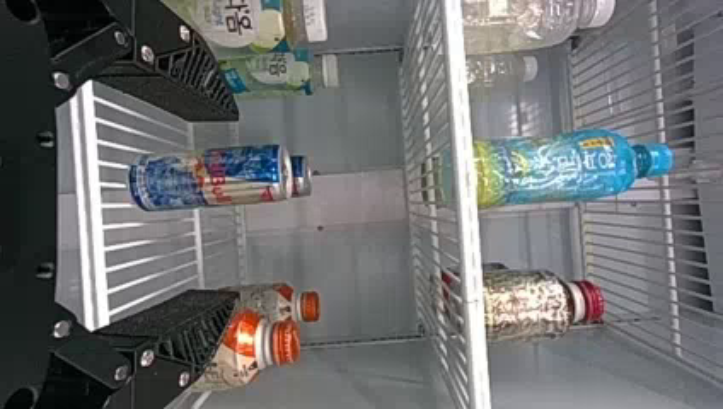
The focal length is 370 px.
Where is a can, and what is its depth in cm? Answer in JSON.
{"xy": [227, 176], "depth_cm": 31.2}
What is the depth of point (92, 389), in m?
0.099
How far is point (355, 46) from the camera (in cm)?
56.7
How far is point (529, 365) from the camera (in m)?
0.465
